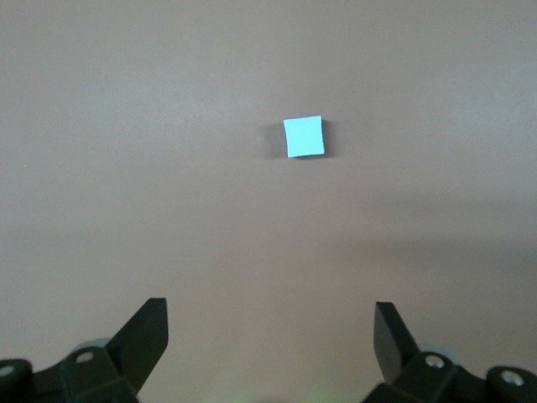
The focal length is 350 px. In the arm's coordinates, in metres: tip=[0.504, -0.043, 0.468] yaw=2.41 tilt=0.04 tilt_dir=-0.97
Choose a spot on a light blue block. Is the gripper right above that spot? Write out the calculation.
Light blue block: at (303, 132)
Going straight down, the gripper lands at: (297, 202)
Offset right in the image ≈ 0.014 m
Offset up in the image ≈ 0.120 m
Image right, in the arm's axes = (cos(yaw), sin(yaw)) = (cos(2.41), sin(2.41)) = (-0.744, 0.668)
Image up, in the arm's axes = (-sin(yaw), cos(yaw)) = (-0.668, -0.744)
Move = offset right · image right + offset up · image up = 0.014 · (-0.744, 0.668) + 0.120 · (-0.668, -0.744) = (-0.091, -0.080) m
New position = tip + move = (0.504, -0.043) + (-0.091, -0.080) = (0.413, -0.123) m
Length of the move = √((-0.091)² + (-0.080)²) = 0.121 m
Lined up (within 0.02 m)? 0.121 ≥ 0.02, so no
